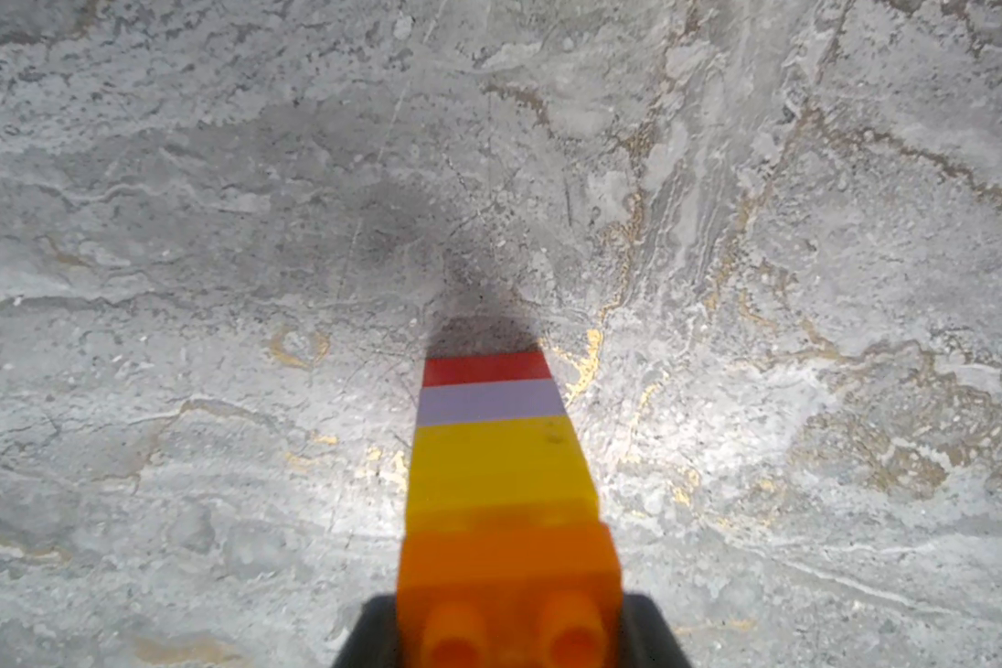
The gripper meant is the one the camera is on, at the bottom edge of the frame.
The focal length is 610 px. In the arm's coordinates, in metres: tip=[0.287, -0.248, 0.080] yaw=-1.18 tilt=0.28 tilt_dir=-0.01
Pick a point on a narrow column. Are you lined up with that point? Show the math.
Narrow column: pixel (505, 470)
Where the gripper would land: (516, 634)
Gap right in the picture ≈ 0.000 m
Gap up in the picture ≈ 0.018 m
Picture right, in the arm's axes = (cos(yaw), sin(yaw)) = (cos(-1.18), sin(-1.18)) = (0.381, -0.925)
Picture up, in the arm's axes = (-sin(yaw), cos(yaw)) = (0.925, 0.381)
Move = gap right × picture right + gap up × picture up = 0.000 × (0.381, -0.925) + 0.018 × (0.925, 0.381) = (0.017, 0.007) m
Goal = tip + move = (0.287, -0.248) + (0.017, 0.007) = (0.304, -0.241) m
Length of the move = √(0.017² + 0.007²) = 0.018 m
Lined up (within 0.02 m)? 0.018 < 0.02, so yes
